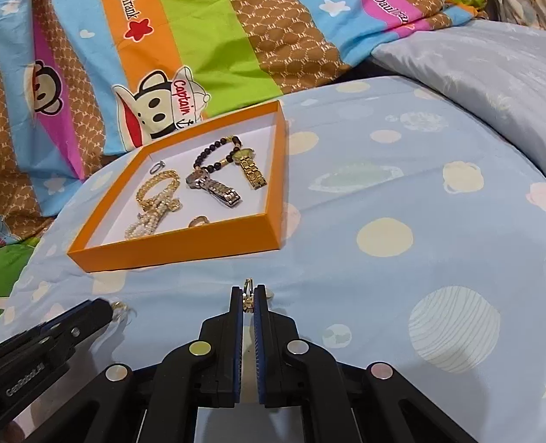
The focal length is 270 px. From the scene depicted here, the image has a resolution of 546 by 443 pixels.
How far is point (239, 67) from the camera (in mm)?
481

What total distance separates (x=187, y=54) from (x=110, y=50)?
19.4 centimetres

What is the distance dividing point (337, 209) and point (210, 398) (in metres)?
0.15

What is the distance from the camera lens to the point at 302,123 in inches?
11.89

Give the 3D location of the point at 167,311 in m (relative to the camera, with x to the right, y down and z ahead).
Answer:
(-0.070, 0.060, 0.162)

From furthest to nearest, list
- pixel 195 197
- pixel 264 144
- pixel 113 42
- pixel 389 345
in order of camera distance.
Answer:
pixel 113 42, pixel 264 144, pixel 195 197, pixel 389 345

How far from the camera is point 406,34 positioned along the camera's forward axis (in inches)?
15.34

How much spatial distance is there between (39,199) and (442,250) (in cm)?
79.5

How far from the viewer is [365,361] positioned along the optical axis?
10.6cm

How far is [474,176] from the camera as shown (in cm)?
16.1

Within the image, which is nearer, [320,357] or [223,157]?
[320,357]

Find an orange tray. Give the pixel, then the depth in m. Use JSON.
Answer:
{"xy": [178, 244], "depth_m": 0.177}

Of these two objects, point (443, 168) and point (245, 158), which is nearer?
point (443, 168)

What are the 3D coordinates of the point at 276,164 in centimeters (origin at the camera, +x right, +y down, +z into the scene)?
(0.3, -4.4, 20.5)

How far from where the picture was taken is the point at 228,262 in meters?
0.18

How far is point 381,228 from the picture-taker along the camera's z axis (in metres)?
0.16

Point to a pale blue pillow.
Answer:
[508,81]

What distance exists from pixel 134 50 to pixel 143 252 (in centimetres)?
52.4

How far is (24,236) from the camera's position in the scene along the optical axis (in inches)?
18.42
